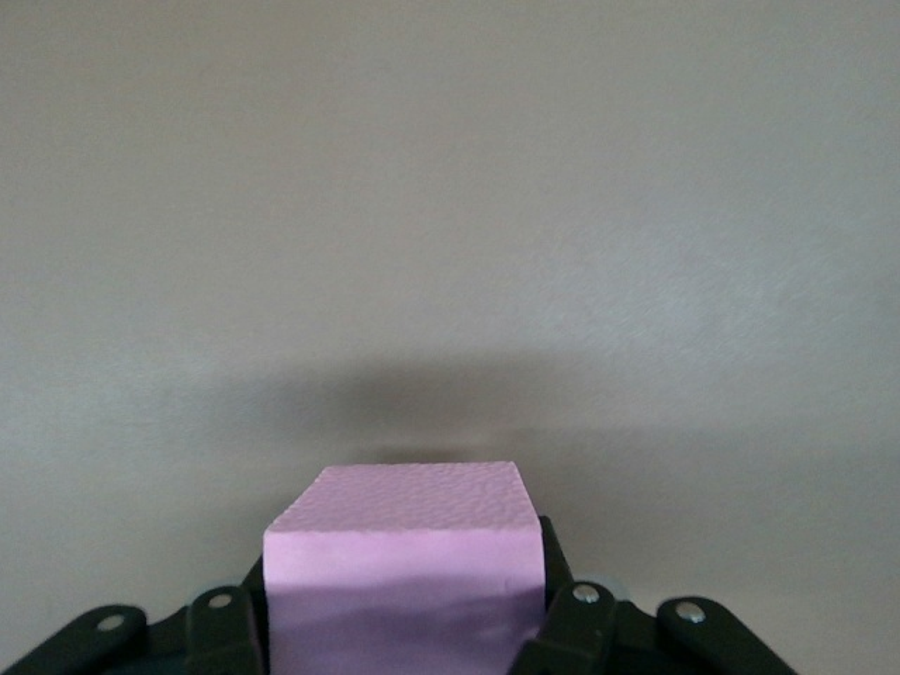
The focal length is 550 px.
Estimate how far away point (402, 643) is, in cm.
11.4
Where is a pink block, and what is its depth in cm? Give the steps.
Pixel: (404, 568)
Edges: (265, 568), (543, 568)
Size in the image = 543 - 265 = 278 px
Real size ≈ 6.0 cm
Distance from the camera = focal length × real size / size in the image = 550 × 6.0 / 278 = 11.9 cm
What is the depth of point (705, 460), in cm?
21.8
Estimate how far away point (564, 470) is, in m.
0.226
